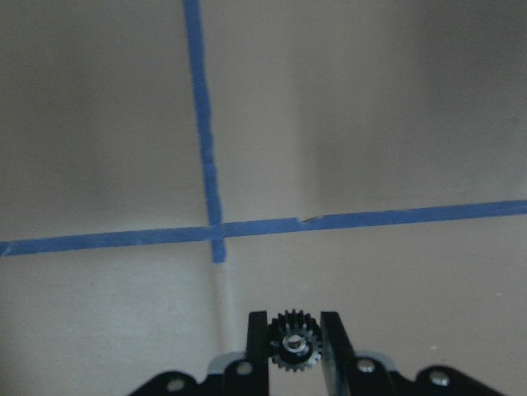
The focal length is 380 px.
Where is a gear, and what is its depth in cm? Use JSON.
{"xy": [295, 332], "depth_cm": 14.8}
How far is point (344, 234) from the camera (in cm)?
25.5
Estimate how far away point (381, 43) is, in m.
0.231
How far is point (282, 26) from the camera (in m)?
0.228
